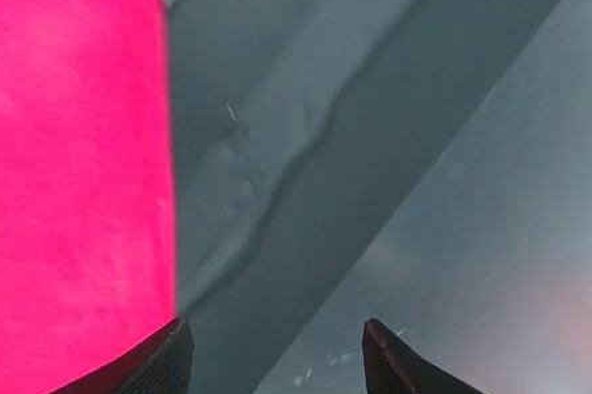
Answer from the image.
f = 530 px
What is the separation between the fingertips and the pink t-shirt near 20,202? A rough figure will do. Tell me briefly.
87 mm in a straight line.
